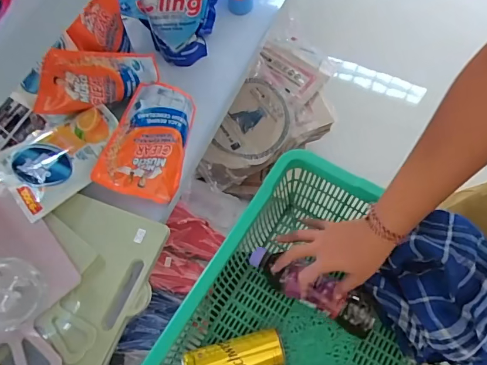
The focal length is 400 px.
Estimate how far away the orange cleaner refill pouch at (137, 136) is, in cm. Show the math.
Opposite edges: (167, 84), (130, 195)
Physical span ≈ 19.6 cm
Span in pixels = √((167 − 130)² + (195 − 84)²) = 117 px
Depth = focal length × physical span / span in pixels = 400 × 19.6 / 117 = 67.0 cm
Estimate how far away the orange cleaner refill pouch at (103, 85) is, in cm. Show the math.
Opposite edges: (40, 73), (159, 80)
Physical span ≈ 20.0 cm
Span in pixels = √((159 − 40)² + (80 − 73)²) = 119 px
Depth = focal length × physical span / span in pixels = 400 × 20.0 / 119 = 67.2 cm
